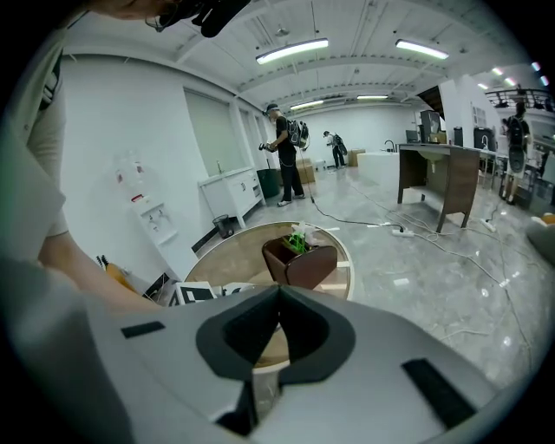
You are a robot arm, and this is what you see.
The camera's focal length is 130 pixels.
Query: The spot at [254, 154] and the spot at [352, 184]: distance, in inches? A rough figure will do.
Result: The spot at [254, 154] and the spot at [352, 184] sit about 117 inches from each other.
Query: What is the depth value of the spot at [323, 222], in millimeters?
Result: From the viewpoint of this photo, the spot at [323, 222] is 1523 millimeters away.
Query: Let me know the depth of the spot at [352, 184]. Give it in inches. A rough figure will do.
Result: In camera coordinates, the spot at [352, 184] has a depth of 105 inches.
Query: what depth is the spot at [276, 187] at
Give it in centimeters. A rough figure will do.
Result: From the viewpoint of this photo, the spot at [276, 187] is 316 centimeters away.
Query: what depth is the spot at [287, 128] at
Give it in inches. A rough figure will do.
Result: The range from the camera to the spot at [287, 128] is 74 inches.
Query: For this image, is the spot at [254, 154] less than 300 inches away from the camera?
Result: yes
